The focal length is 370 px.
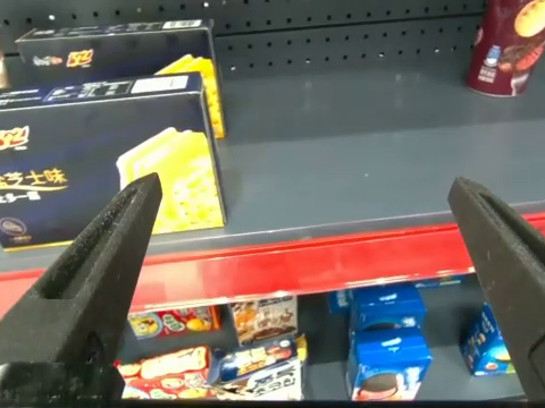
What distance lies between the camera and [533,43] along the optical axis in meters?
0.39

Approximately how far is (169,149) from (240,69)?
0.944ft

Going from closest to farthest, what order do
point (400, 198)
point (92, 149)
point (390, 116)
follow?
point (92, 149)
point (400, 198)
point (390, 116)

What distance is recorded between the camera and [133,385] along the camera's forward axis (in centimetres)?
55.1

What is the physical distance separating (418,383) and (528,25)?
0.45 metres

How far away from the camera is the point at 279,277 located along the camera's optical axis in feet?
0.94

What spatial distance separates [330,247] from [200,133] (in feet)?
0.42

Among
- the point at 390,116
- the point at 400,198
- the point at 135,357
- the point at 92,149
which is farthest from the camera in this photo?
the point at 135,357

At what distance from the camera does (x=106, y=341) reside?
8.3 centimetres

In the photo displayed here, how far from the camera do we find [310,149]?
1.179ft

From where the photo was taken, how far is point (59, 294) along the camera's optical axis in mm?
79

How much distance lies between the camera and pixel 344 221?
0.28 metres

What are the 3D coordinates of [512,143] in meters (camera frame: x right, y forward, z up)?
(0.233, 0.358, 0.059)

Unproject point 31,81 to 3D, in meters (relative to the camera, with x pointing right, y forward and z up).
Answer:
(-0.215, 0.335, 0.110)

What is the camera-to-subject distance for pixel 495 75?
419mm

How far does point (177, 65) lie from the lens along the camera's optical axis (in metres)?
0.33

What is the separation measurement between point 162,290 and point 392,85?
0.36 metres

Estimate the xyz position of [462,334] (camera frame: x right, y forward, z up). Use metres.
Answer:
(0.314, 0.606, -0.216)

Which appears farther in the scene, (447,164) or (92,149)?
(447,164)

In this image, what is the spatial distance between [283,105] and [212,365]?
1.086 ft

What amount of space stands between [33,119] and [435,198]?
0.29 m

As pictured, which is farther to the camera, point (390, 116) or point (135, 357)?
point (135, 357)

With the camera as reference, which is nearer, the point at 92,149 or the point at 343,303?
the point at 92,149
